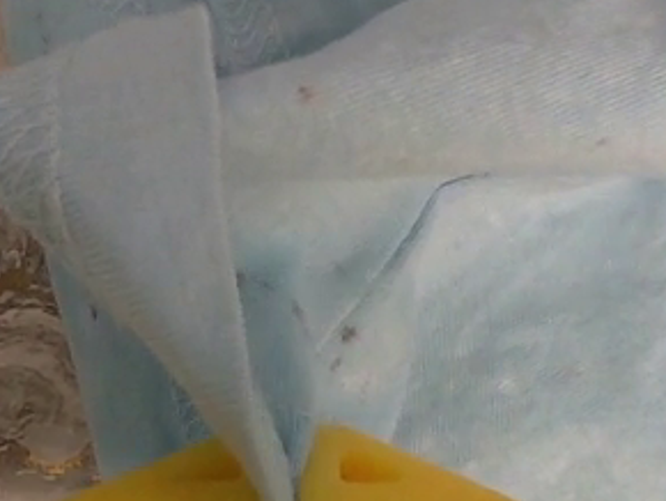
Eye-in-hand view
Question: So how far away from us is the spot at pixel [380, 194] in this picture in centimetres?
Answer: 12.9

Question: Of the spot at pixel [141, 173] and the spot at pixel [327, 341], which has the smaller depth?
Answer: spot at pixel [141, 173]

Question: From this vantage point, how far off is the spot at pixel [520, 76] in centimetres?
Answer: 12.0

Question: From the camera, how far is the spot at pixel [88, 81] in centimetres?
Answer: 9.7

